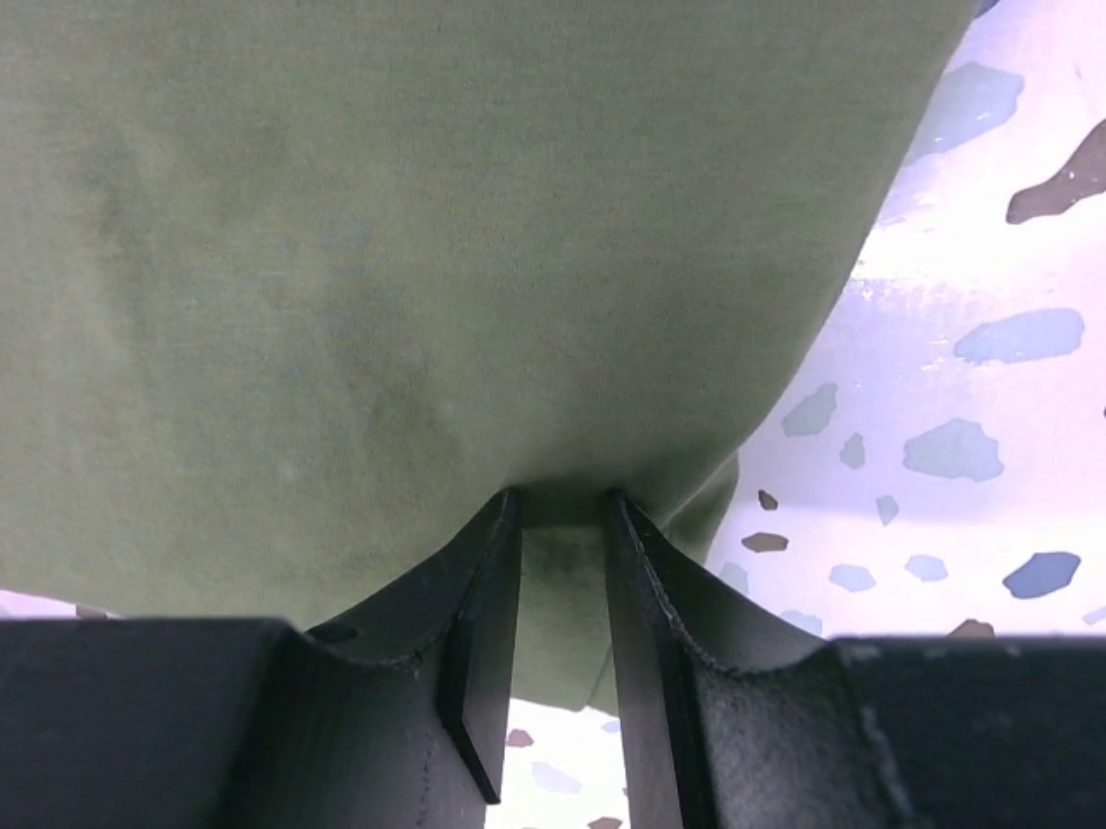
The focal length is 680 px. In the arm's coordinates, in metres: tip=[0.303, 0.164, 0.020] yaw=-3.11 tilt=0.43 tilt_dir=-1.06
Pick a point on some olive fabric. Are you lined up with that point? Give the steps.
Olive fabric: at (432, 242)
Where the gripper would land: (560, 506)
Error right in the picture ≈ -0.024 m
Error up in the picture ≈ 0.057 m
Picture right, in the arm's axes = (cos(yaw), sin(yaw)) = (cos(-3.11), sin(-3.11)) = (-1.000, -0.032)
Picture up, in the arm's axes = (-sin(yaw), cos(yaw)) = (0.032, -1.000)
Move = error right * picture right + error up * picture up = -0.024 * (-1.000, -0.032) + 0.057 * (0.032, -1.000) = (0.026, -0.056) m
Target = tip + move = (0.303, 0.164) + (0.026, -0.056) = (0.329, 0.108) m
Distance to move = sqrt(0.026^2 + (-0.056)^2) = 0.062 m
Lined up (within 0.02 m)? 0.062 >= 0.02, so no
